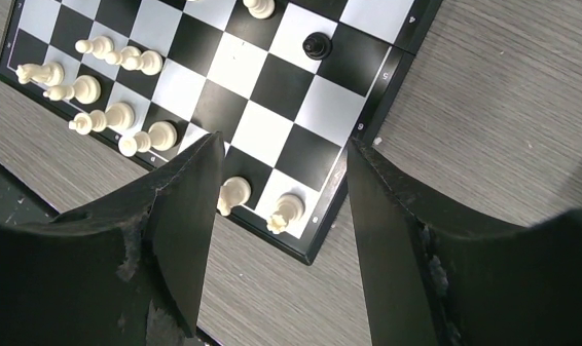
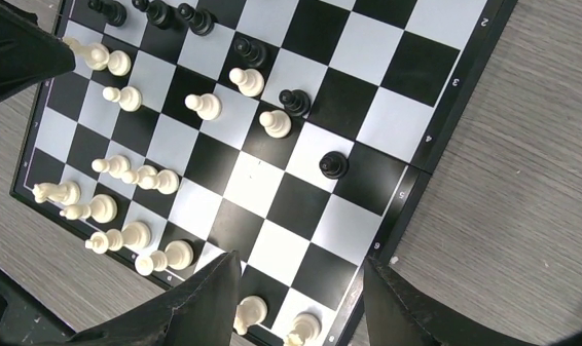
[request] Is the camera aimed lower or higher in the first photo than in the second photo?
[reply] lower
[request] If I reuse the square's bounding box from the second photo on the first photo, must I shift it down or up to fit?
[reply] up
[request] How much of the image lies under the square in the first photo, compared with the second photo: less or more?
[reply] more
